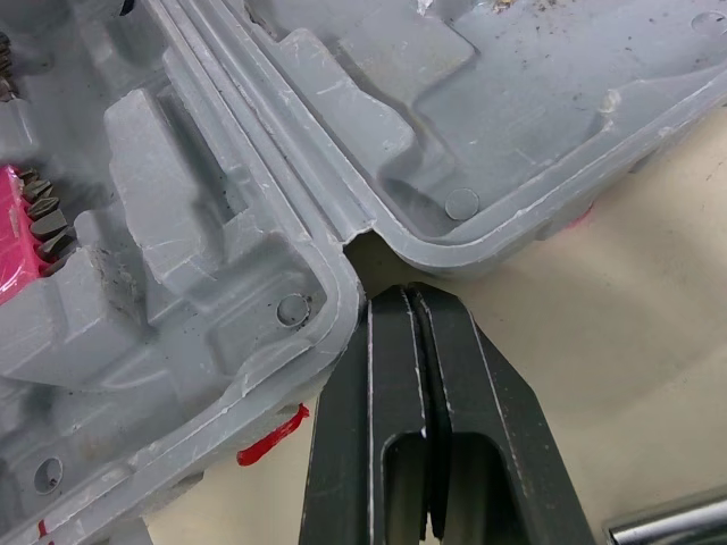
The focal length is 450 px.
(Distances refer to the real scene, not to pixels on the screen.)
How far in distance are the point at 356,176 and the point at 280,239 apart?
24 millimetres

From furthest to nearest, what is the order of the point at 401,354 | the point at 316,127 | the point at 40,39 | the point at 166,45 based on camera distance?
1. the point at 40,39
2. the point at 166,45
3. the point at 316,127
4. the point at 401,354

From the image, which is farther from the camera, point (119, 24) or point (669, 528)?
point (119, 24)

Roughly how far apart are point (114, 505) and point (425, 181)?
9.3 centimetres

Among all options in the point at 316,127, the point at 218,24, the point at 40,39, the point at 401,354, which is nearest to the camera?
the point at 401,354

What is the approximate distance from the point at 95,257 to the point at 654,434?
0.430 ft

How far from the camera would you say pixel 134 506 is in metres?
0.086

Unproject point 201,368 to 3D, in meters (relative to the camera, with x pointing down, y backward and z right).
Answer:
(0.022, -0.105, -0.039)

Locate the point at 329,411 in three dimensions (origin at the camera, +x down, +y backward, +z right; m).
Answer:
(0.019, -0.061, -0.005)

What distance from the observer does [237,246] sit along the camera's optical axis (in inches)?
4.29

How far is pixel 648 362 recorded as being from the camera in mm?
90

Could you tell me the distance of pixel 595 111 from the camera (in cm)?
10.0

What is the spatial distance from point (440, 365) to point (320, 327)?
0.026m

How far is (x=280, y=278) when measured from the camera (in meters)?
0.104

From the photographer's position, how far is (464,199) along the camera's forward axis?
0.334 ft

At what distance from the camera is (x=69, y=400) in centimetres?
11.3

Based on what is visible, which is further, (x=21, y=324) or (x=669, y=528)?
(x=21, y=324)

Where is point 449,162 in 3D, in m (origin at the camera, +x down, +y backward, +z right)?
(-0.026, -0.106, 0.020)

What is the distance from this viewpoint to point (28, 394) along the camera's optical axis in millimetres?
112

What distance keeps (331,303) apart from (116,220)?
7.9cm

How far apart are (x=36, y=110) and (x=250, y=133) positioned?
0.348 ft

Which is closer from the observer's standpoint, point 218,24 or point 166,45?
point 218,24

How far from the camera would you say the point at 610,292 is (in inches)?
3.76
